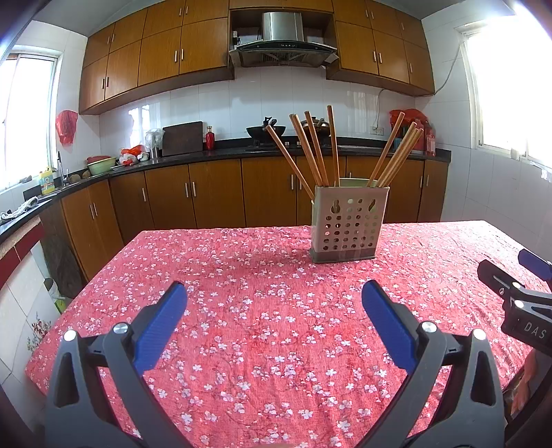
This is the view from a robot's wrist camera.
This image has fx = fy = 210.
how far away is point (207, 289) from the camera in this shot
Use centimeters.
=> Estimated at 30.8 centimeters.
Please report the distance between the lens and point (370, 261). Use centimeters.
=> About 36.6 centimeters from the camera.
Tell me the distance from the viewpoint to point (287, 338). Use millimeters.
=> It's about 223 millimeters away.
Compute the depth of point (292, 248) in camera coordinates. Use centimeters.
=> It's roughly 42.3 centimeters from the lens.
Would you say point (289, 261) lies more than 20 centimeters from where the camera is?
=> Yep
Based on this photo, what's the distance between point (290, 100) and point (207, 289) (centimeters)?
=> Straight line: 190.5 centimeters.
